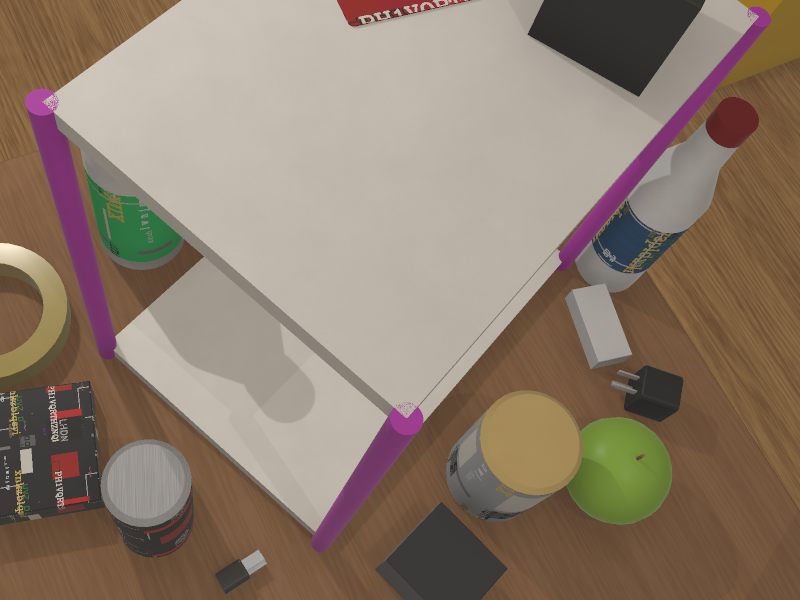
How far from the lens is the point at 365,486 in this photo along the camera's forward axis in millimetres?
495

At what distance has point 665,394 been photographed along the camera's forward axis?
76.2cm

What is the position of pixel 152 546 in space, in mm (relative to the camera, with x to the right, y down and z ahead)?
(-164, 163, 626)

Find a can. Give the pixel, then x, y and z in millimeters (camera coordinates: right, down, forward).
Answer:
(149,497), at (-149, 118, 562)

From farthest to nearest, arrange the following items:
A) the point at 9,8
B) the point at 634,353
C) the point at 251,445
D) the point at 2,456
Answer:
the point at 9,8 > the point at 634,353 > the point at 251,445 > the point at 2,456

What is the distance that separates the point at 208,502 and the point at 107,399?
0.110m

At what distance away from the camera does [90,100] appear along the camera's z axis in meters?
0.436

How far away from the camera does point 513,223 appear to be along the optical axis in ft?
1.486

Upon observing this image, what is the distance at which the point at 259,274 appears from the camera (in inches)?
16.45

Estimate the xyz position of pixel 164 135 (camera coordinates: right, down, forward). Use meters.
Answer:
(-0.109, -0.076, 0.436)

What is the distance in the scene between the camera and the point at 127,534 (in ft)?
1.966

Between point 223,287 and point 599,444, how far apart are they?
0.316 metres

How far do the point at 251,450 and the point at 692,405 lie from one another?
37.5 cm

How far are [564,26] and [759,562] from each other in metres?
0.493

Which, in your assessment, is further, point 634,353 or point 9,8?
point 9,8

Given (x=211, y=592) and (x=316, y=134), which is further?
(x=211, y=592)

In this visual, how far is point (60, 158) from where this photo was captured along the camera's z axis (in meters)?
0.464

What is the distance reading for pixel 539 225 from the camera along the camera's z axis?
17.92 inches
